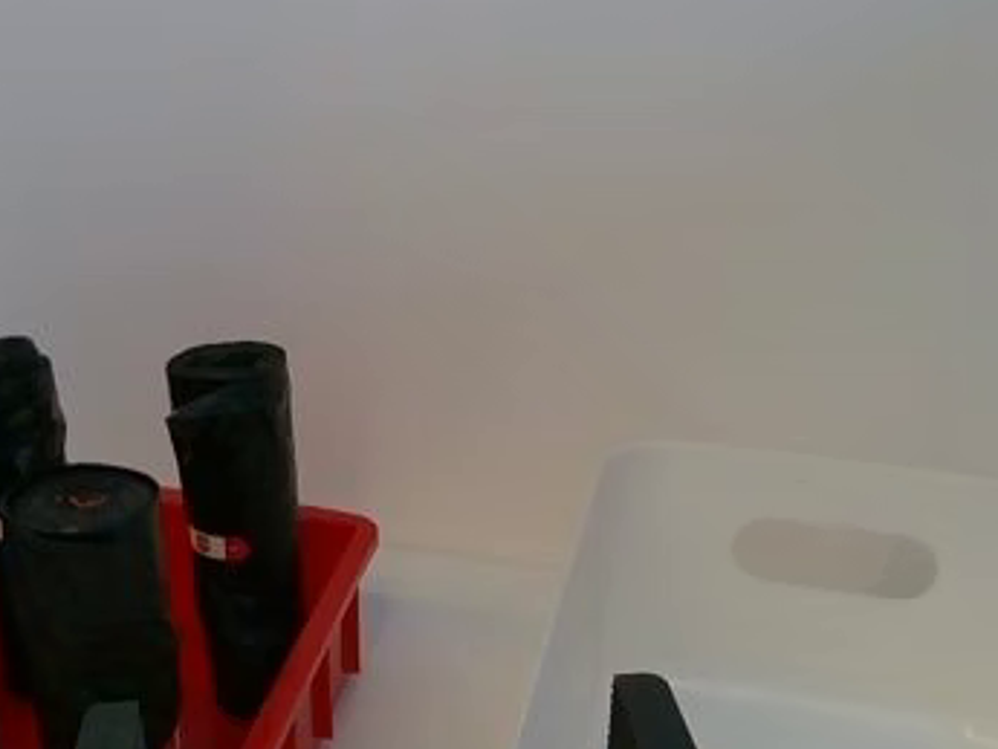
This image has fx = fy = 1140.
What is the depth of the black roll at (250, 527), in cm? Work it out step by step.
Physical span ≈ 4.2 cm
Endpoints: (192, 533), (295, 524)
Apparent span = √((295 − 192)² + (533 − 524)²) = 103 px
Depth = focal length × physical span / apparent span = 1140 × 4.2 / 103 = 46.5 cm
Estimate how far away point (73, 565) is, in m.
0.33
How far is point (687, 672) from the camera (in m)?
0.50
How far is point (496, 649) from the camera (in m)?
0.54
